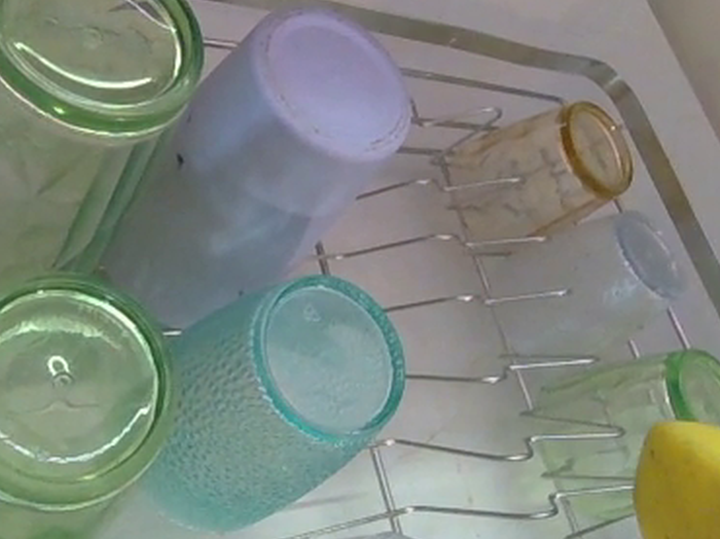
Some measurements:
The along-axis distance from the fingertips to the pebbled teal cup near <324, 366> works out to 11.3 cm.
The lateral move that lines the hand up with the pebbled teal cup near <324, 366> is 0.6 cm right.
The scene depth at the amber cup near <567, 158> is 39.7 cm.
The horizontal offset in the image from the tool tip to the amber cup near <567, 158> is 13.8 cm right.
